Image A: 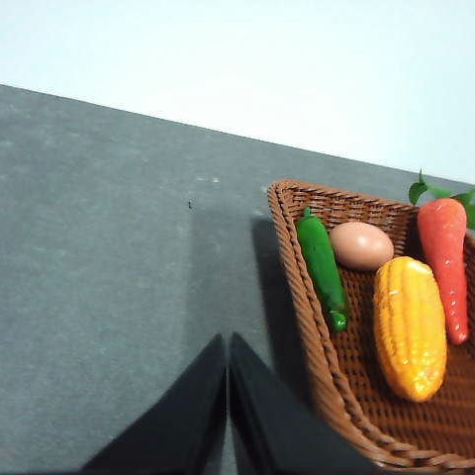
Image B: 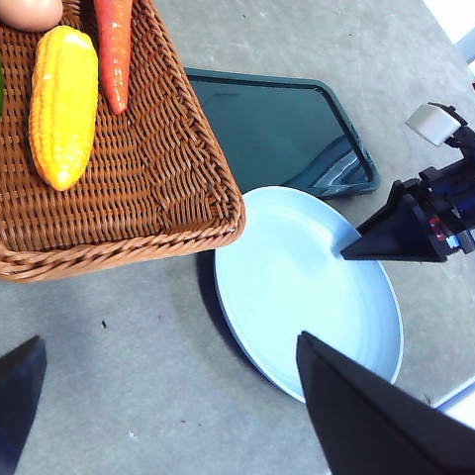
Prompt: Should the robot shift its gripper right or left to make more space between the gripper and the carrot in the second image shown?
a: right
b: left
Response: a

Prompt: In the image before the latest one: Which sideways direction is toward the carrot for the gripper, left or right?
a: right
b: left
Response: a

